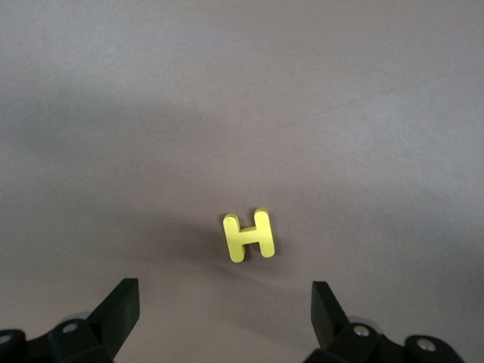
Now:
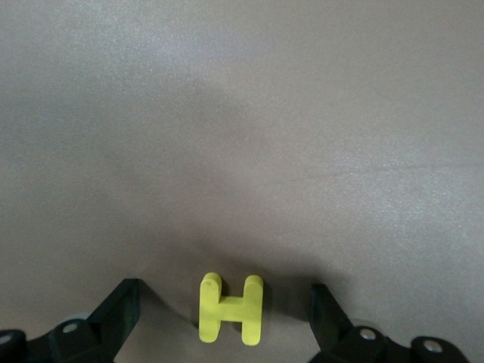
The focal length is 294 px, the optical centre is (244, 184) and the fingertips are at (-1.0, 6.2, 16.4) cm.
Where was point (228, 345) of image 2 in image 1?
[253, 262]
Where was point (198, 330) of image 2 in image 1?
[229, 254]
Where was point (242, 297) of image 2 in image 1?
[255, 224]
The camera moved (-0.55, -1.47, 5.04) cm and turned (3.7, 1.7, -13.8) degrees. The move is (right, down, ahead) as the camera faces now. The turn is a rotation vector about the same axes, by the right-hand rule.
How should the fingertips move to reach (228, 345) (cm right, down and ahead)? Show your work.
Match in image 1: (253, 262)
Lens distortion: small
Corrected for the turn = (253, 262) rotated by (-3.7, -1.7, 13.8) degrees = (223, 281)
Disparity in y = 281 - 345 = -64 px
Pixels from centre = 281 - 184 = 97 px
Depth = (focal length · move down - pixels from centre · move ahead) / disparity = (294 · (-1.47) - 97 · 5.04) / (-64) = (-432.18 - 488.88) / (-64) = -921.06 / (-64) = 14.4 cm
Right of the camera = (x - centre x) · depth / focal length = (228 - 244) · 14.4 / 294 = -0.8 cm
Down from the camera = (y - centre y) · depth / focal length = (345 - 184) · 14.4 / 294 = 7.9 cm
From the fingertips = (right, down, depth) - fingertips = (-0.8, 7.9, 14.4) - (-1.0, 6.2, 16.4) = (0.2, 1.7, -2.0) cm
Between the fingers? maybe
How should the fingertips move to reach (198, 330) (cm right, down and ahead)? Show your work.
Match in image 1: (229, 254)
Lens distortion: small
Corrected for the turn = (229, 254) rotated by (-3.7, -1.7, 13.8) degrees = (201, 268)
Disparity in y = 268 - 330 = -62 px
Pixels from centre = 268 - 184 = 84 px
Depth = (focal length · move down - pixels from centre · move ahead) / disparity = (294 · (-1.47) - 84 · 5.04) / (-62) = (-432.18 - 423.36) / (-62) = -855.54 / (-62) = 13.8 cm
Right of the camera = (x - centre x) · depth / focal length = (198 - 244) · 13.8 / 294 = -2.2 cm
Down from the camera = (y - centre y) · depth / focal length = (330 - 184) · 13.8 / 294 = 6.9 cm
From the fingertips = (right, down, depth) - fingertips = (-2.2, 6.9, 13.8) - (-1.0, 6.2, 16.4) = (-1.2, 0.7, -2.6) cm
Between the fingers? maybe
